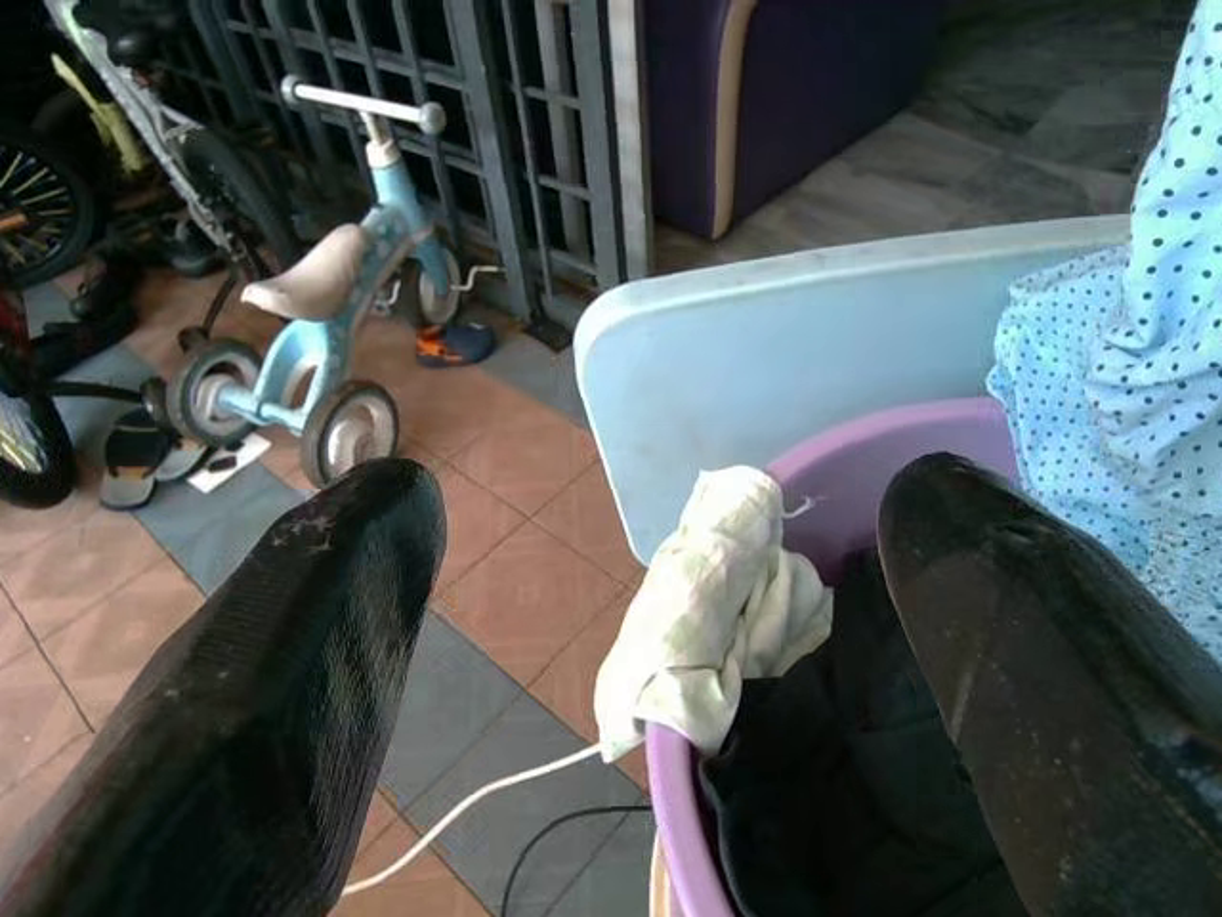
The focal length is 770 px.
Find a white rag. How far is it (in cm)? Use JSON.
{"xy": [716, 602], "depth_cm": 31.2}
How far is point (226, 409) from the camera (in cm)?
120.3
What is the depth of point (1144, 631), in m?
0.06
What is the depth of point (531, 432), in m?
1.22
